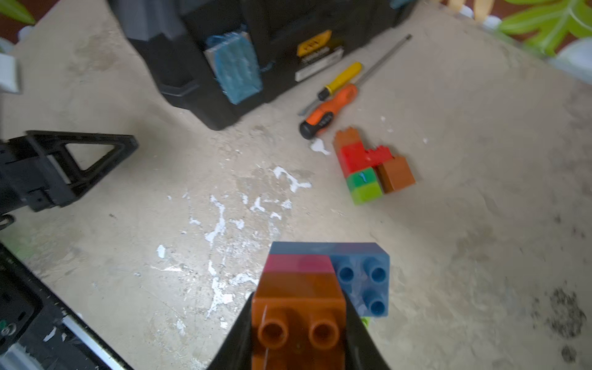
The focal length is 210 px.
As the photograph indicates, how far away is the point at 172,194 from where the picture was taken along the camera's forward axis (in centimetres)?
31.6

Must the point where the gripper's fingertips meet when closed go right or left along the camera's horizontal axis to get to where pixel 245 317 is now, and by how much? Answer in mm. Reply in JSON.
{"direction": "left", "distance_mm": 19}

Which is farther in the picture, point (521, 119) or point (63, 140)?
point (521, 119)

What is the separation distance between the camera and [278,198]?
311 millimetres

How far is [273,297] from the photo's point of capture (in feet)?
0.233

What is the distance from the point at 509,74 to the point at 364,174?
1.025 ft

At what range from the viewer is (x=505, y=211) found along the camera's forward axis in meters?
0.300

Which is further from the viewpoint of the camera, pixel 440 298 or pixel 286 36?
pixel 440 298

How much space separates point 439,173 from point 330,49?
0.238 m

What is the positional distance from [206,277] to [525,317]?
429mm

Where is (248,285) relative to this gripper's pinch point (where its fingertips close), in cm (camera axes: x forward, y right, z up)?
(19.3, -6.5, -8.1)

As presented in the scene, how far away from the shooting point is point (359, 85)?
343mm

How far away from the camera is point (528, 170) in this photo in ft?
1.020

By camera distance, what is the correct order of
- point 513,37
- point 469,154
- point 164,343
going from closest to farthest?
point 164,343 → point 469,154 → point 513,37

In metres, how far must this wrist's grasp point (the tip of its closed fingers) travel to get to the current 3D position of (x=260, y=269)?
0.212

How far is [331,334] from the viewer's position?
2.72 inches

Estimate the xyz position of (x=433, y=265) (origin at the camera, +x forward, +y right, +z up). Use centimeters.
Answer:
(28.8, 19.3, -10.4)

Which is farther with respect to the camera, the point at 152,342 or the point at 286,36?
the point at 152,342

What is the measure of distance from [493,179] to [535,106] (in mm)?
143

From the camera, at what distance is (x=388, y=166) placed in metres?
0.283

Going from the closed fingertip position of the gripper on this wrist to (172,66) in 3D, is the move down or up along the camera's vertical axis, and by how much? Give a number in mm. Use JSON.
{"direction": "up", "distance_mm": 155}

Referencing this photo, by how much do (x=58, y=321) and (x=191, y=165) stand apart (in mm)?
264

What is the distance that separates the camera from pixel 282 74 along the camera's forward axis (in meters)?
0.293

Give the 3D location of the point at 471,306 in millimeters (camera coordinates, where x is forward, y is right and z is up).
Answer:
(277, 237, -152)

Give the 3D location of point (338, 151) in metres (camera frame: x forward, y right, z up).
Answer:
(0.304, 0.065, 0.044)

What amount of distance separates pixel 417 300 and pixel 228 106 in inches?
13.96

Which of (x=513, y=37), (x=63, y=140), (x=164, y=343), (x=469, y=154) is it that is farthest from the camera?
(x=513, y=37)
